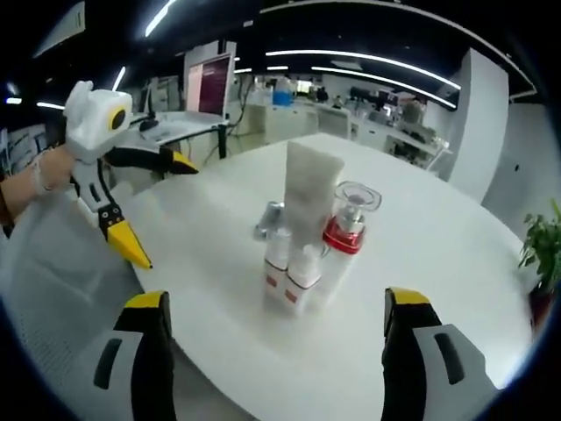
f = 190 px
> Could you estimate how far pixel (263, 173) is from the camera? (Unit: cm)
Pixel (263, 173) sits about 54.0 cm away.
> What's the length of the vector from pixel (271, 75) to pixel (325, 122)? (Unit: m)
Best guess: 3.839 m.
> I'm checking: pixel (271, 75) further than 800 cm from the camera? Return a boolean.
False
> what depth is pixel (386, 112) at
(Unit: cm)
337.2 cm.
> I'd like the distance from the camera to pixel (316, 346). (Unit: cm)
It's roughly 17.6 cm from the lens.
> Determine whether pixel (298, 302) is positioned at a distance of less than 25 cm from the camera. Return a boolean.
True
